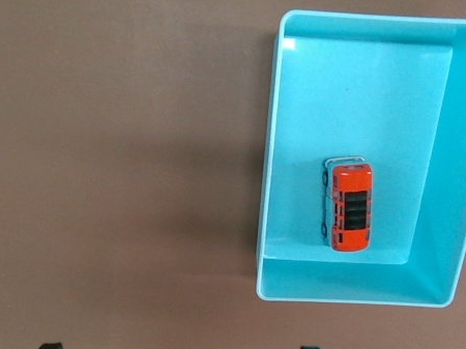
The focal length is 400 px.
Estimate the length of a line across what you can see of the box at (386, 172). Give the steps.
Real size ≈ 31.9 cm
Endpoints: (375, 303), (400, 18)
Size in pixels = √((400 − 375)² + (303 − 18)²) = 286 px
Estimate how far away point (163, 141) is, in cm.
52.3
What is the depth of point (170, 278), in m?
0.58
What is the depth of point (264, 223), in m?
0.46
